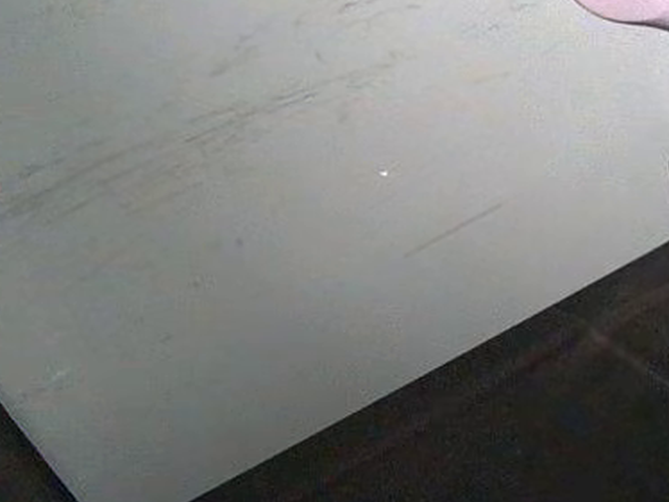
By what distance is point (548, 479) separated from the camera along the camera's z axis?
1.041ft

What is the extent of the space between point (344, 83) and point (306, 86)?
0.04m

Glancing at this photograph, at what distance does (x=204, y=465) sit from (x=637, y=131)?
1.895 feet

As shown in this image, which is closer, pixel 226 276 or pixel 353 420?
pixel 353 420

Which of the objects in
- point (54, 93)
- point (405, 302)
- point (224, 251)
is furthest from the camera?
point (405, 302)

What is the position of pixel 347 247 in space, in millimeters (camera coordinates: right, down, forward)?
(14, -3, 699)

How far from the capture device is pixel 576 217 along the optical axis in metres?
0.75

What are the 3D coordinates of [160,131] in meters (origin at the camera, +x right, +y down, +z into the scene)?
(-0.150, -0.104, 0.632)

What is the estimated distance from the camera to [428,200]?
2.317 ft

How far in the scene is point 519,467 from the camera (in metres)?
0.33

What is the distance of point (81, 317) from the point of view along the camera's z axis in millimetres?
659

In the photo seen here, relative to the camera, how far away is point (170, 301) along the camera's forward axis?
673 millimetres

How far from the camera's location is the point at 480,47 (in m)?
0.68

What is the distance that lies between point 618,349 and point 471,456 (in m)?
0.10

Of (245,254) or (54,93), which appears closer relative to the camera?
(54,93)

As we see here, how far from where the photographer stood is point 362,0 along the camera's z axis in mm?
641

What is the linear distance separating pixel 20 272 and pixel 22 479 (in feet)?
0.59

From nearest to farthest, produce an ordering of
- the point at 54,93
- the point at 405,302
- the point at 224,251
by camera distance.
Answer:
the point at 54,93
the point at 224,251
the point at 405,302

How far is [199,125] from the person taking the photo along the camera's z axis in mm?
639

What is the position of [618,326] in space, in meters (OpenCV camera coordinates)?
(0.161, 0.043, 0.387)

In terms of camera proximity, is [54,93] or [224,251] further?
[224,251]

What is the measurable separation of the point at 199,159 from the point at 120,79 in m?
0.09

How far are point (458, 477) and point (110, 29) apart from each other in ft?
1.52
